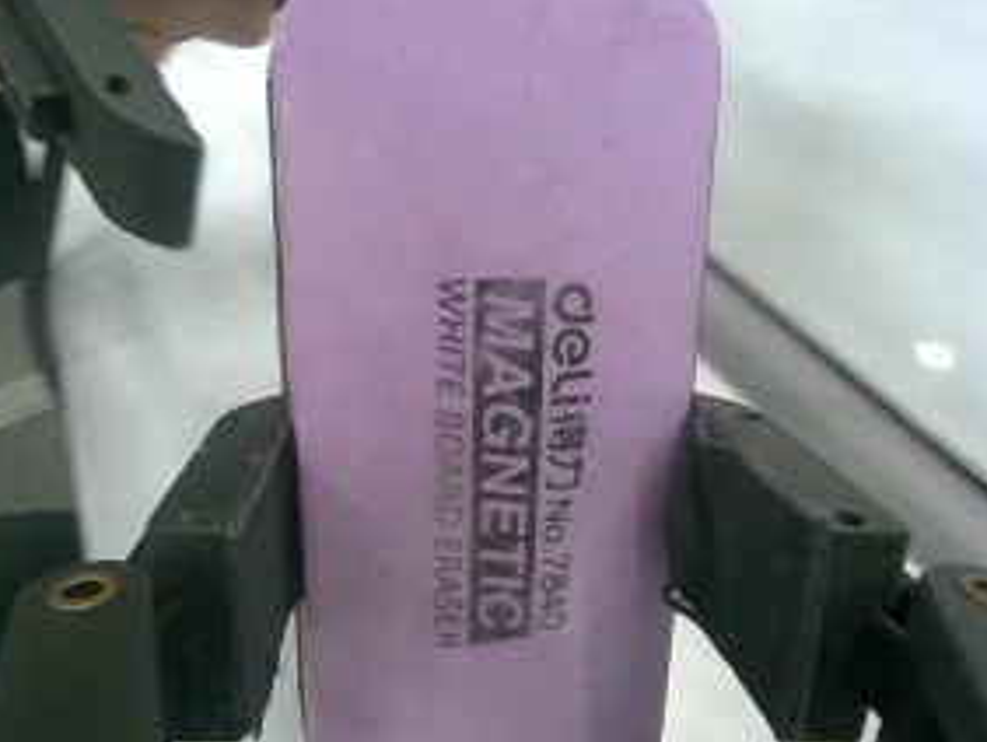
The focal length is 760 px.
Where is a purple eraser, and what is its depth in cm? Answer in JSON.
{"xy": [495, 113], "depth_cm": 8.7}
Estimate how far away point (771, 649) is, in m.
0.08
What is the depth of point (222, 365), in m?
0.26
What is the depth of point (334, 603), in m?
0.10
